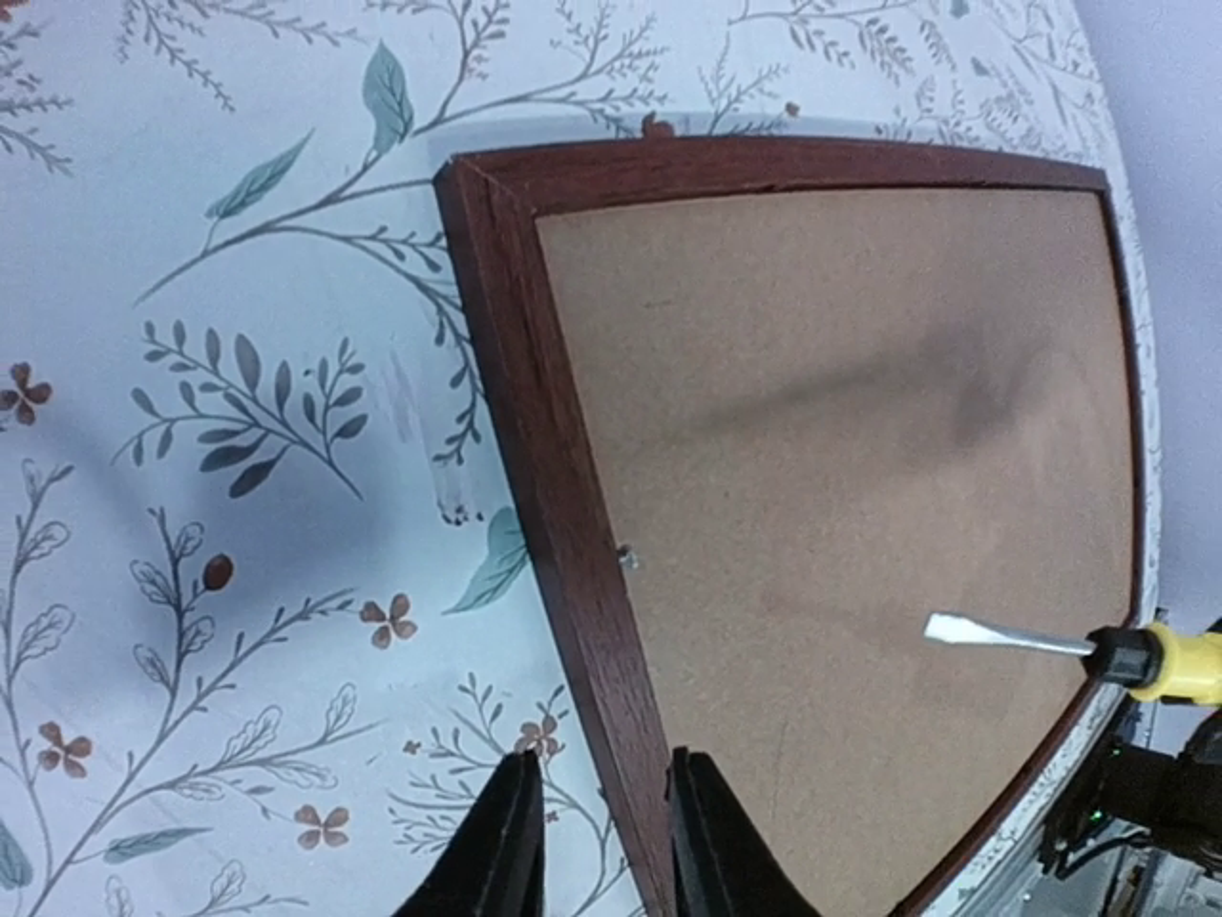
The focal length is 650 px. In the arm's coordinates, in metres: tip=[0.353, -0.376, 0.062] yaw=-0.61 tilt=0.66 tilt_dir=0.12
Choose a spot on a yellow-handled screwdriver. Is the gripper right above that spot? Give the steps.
Yellow-handled screwdriver: pixel (1152, 650)
Spot straight below the gripper: (482, 668)
Error right in the picture: about 0.118 m
Error up in the picture: about 0.006 m
Picture right, in the arm's axes = (cos(yaw), sin(yaw)) = (cos(-0.61), sin(-0.61)) = (0.820, -0.573)
Picture up, in the arm's axes = (-sin(yaw), cos(yaw)) = (0.573, 0.820)
Move = error right * picture right + error up * picture up = 0.118 * (0.820, -0.573) + 0.006 * (0.573, 0.820) = (0.100, -0.063) m
Target = tip + move = (0.353, -0.376) + (0.100, -0.063) = (0.453, -0.439) m
Length of the move = sqrt(0.100^2 + (-0.063)^2) = 0.118 m
Lined up (within 0.02 m)? 0.118 >= 0.02, so no
